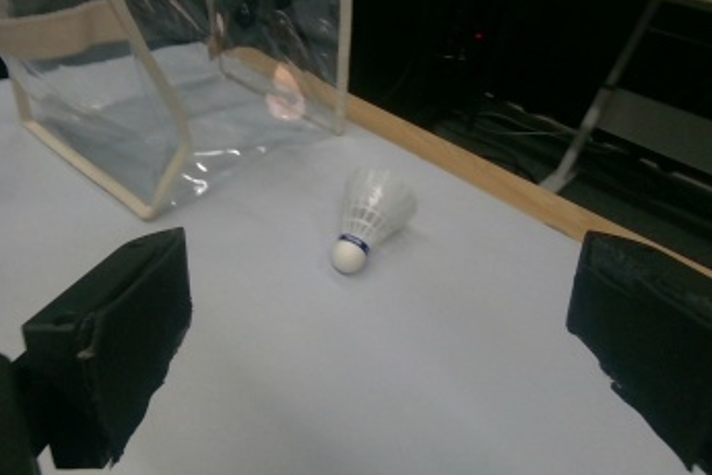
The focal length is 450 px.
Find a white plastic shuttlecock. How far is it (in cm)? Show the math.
Position in the image: (378, 211)
Edge pixels: (335, 243), (399, 179)
Span in the image = sqrt((399 - 335)**2 + (243 - 179)**2) = 91 px
True span ~ 7.1 cm
Distance from the camera = focal length * true span / span in the image = 450 * 7.1 / 91 = 35.1 cm
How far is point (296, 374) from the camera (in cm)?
27.0
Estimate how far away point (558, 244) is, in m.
0.40
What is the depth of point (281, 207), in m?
0.39
